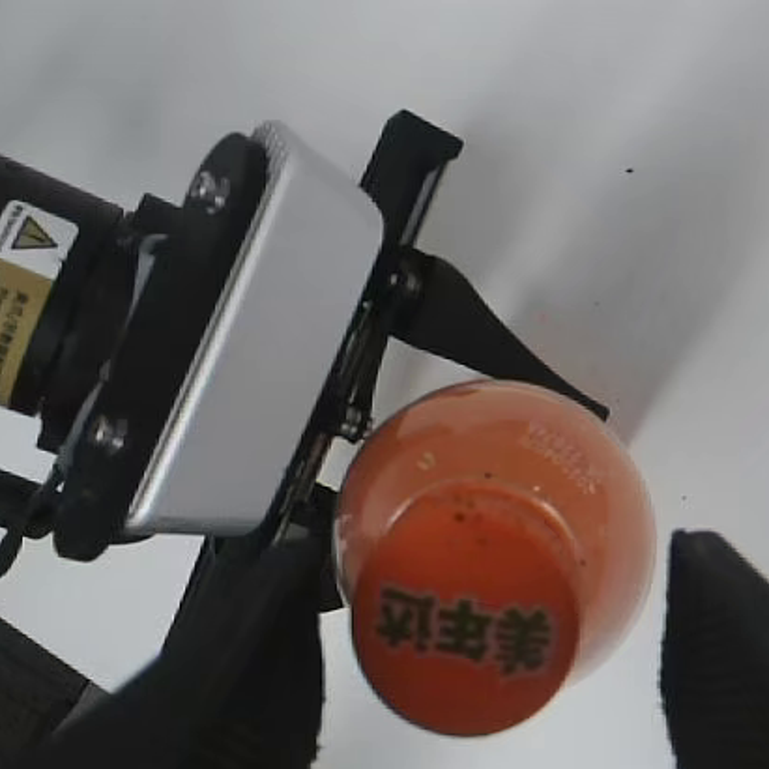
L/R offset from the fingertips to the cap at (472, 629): 0.3 cm to the left
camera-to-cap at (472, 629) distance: 11.5 cm
